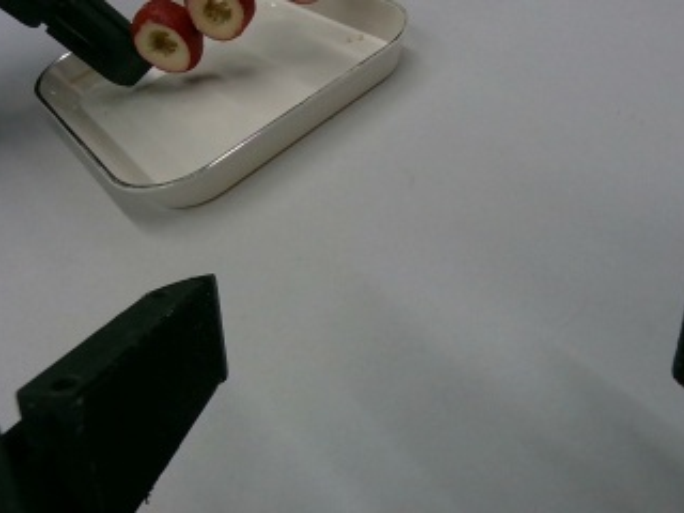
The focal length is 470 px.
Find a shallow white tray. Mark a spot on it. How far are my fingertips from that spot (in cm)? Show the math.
Where the fingertips would meet: at (442, 283), depth: about 11.2 cm
Shallow white tray: at (172, 135), depth: about 21.3 cm
Forward = object depth - fingertip depth = 21.3 - 11.2 = 10.1 cm
Right of the fingertips: about -11.6 cm
Down from the fingertips: about -6.2 cm
Total distance = sqrt(forward^2 + right^2 + down^2) = sqrt(10.1^2 + (-11.6)^2 + (-6.2)^2) = 16.6 cm
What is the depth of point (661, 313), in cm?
13.0
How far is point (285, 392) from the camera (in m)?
0.133
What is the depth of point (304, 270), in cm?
15.8
